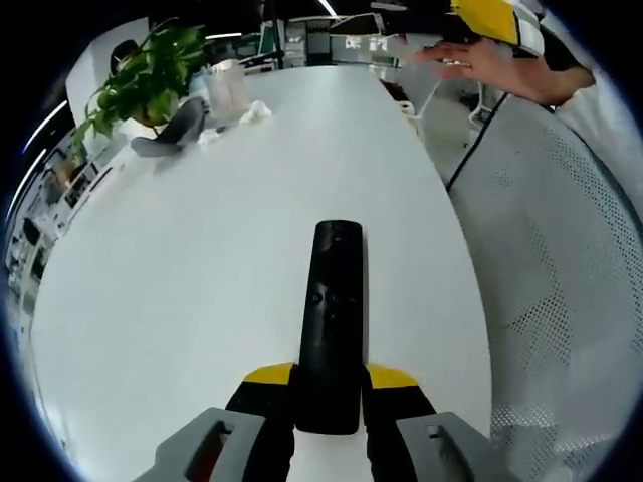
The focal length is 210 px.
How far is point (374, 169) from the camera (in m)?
0.23
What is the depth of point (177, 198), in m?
0.22
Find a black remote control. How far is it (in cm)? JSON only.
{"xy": [329, 372], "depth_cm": 10.2}
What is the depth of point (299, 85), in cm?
50.5
